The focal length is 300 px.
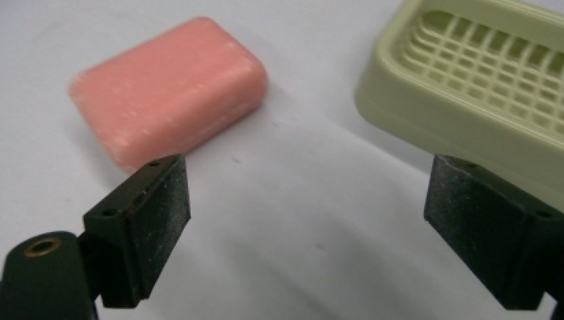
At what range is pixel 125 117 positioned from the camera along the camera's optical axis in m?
0.120

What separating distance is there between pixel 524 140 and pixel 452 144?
2.6cm

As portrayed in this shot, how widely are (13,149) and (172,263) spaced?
103mm

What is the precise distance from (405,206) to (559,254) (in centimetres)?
6.8

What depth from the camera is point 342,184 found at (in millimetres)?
136

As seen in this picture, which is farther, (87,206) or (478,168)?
(87,206)

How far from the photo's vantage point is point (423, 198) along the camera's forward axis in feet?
0.435

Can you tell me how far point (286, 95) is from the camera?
16.1 centimetres

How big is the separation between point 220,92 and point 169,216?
0.211 ft

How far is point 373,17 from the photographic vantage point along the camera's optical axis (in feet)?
0.632

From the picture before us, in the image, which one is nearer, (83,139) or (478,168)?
(478,168)

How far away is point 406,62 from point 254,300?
0.130 m

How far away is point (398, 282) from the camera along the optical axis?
0.380 ft

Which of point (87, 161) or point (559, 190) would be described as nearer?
point (559, 190)

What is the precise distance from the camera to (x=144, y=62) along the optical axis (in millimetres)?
132

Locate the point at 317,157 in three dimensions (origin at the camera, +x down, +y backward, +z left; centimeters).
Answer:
(-0.1, -14.2, -1.7)

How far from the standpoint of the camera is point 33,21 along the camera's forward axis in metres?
0.191

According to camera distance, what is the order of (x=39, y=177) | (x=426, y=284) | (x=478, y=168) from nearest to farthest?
1. (x=478, y=168)
2. (x=426, y=284)
3. (x=39, y=177)

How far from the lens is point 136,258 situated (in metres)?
0.066

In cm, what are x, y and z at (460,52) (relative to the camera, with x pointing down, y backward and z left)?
(-5.6, -15.3, -9.3)

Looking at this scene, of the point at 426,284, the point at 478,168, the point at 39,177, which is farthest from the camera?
the point at 39,177

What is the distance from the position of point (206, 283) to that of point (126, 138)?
65mm

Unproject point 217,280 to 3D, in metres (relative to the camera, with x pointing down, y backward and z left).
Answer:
(0.047, -0.116, 0.025)
